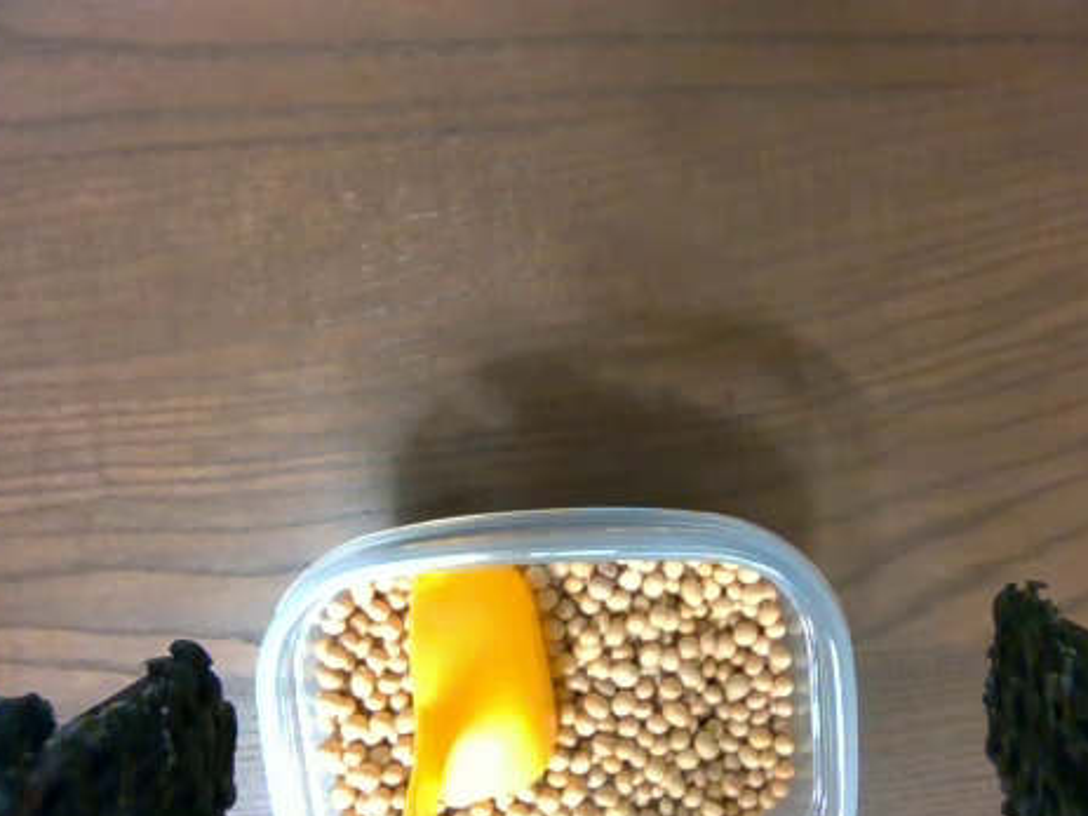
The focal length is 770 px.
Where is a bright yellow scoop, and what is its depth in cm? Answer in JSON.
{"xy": [480, 673], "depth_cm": 19.5}
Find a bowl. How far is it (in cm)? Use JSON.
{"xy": [548, 537], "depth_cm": 20.1}
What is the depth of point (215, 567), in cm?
27.8
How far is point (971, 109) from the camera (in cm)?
24.7
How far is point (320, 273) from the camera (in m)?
0.262
